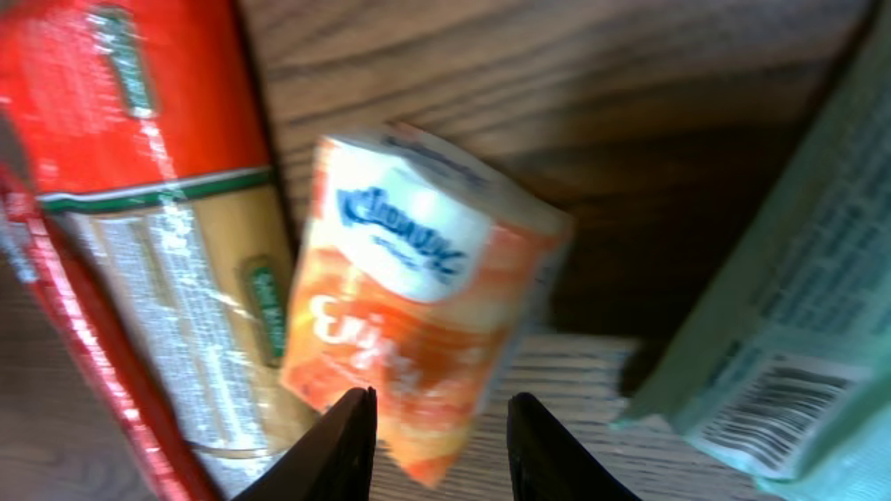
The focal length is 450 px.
Measure the width of the orange packet located at 435,244 from the image. In inches, please.
Answer:
2.1
Let me check the distance from the teal packet located at 769,384 to the orange packet located at 435,244. In inches, please.
Answer:
2.4
Let me know the depth of the teal packet located at 769,384. In inches, please.
Answer:
2.9
